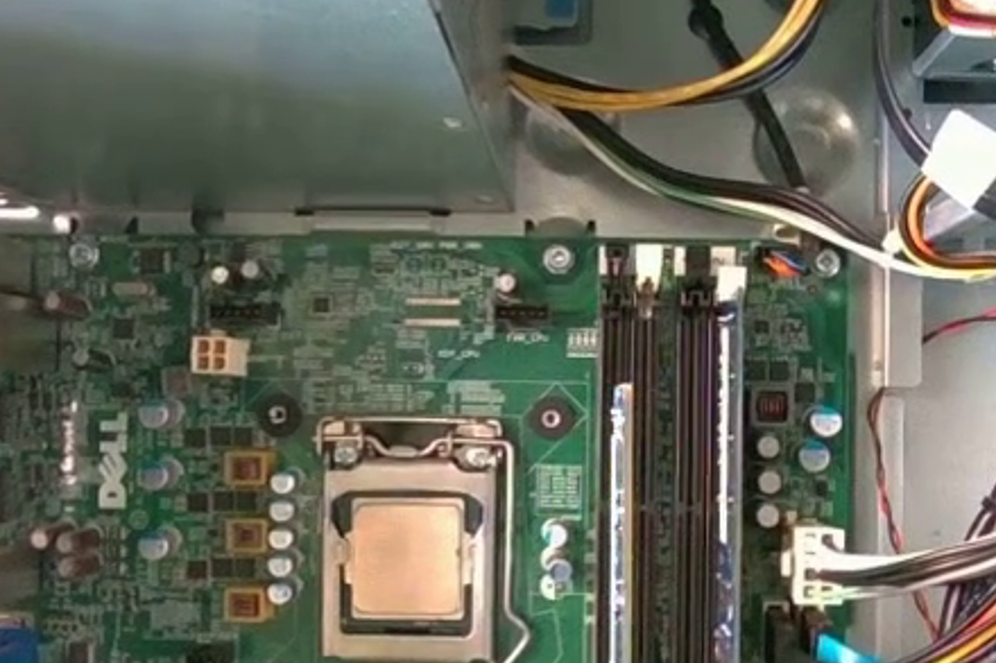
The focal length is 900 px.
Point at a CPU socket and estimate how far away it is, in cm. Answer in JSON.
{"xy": [417, 487], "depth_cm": 24.3}
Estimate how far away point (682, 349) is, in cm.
23.8
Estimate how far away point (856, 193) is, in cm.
25.6
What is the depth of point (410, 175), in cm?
22.0
